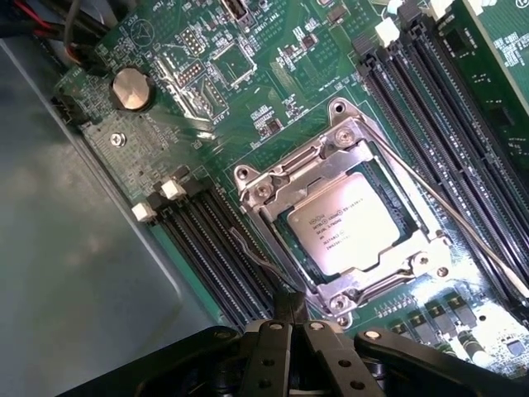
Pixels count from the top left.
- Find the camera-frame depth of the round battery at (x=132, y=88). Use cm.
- Depth: 16.1 centimetres.
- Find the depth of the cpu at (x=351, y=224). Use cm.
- Depth: 15.4 centimetres.
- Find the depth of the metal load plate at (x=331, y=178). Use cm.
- Depth: 15.1 centimetres.
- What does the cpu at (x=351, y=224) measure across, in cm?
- 4.2 centimetres or so.
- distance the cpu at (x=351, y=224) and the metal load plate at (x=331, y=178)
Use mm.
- Approximately 24 millimetres.
